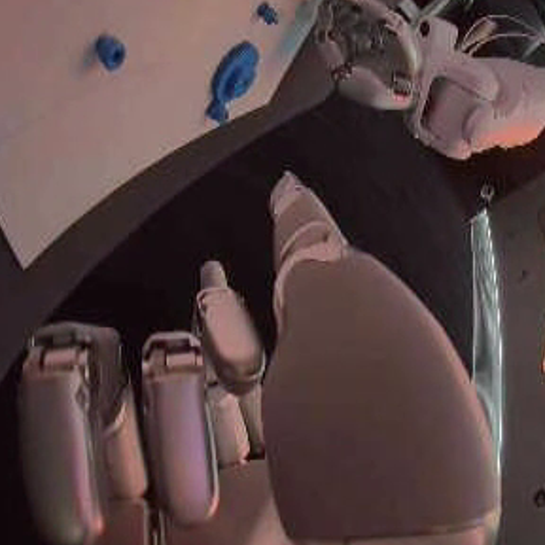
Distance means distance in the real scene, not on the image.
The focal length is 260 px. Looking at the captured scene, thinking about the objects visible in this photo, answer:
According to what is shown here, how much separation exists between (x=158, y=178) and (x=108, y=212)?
0.247 feet

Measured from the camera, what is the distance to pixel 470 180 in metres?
2.144

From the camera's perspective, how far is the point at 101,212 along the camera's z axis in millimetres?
235

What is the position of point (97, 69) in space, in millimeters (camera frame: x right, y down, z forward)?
(-101, -96, 113)

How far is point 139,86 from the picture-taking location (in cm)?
15.9

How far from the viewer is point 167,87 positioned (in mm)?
189

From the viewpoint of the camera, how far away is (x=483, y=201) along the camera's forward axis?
7.091 feet

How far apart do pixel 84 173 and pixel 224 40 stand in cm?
15.2

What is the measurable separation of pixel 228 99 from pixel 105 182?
0.484ft

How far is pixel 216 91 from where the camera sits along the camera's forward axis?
24.3cm

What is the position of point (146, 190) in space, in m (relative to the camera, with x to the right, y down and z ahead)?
(-0.157, -0.084, 0.294)

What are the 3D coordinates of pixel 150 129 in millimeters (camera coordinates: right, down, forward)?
(-113, -108, 211)

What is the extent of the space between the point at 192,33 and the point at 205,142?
0.190m

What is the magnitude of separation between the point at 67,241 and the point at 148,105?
13.1 cm

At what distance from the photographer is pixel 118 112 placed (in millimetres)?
159

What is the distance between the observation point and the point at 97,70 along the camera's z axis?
113 millimetres

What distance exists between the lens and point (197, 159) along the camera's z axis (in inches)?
14.50
